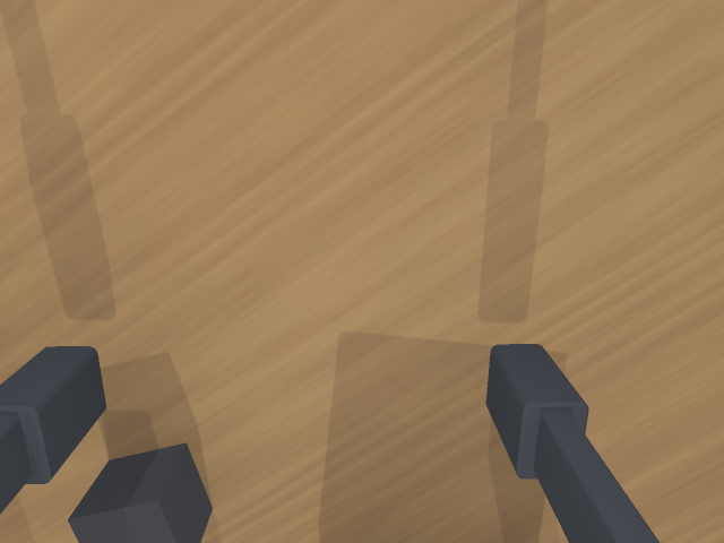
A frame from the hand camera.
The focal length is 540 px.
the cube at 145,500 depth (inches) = 4.0
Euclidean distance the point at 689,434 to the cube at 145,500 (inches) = 4.5
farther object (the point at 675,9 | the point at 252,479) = point at 252,479
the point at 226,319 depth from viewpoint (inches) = 4.3
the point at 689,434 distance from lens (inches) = 4.7
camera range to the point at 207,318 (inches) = 4.3
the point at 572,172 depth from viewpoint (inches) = 4.0
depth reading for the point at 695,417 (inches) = 4.6
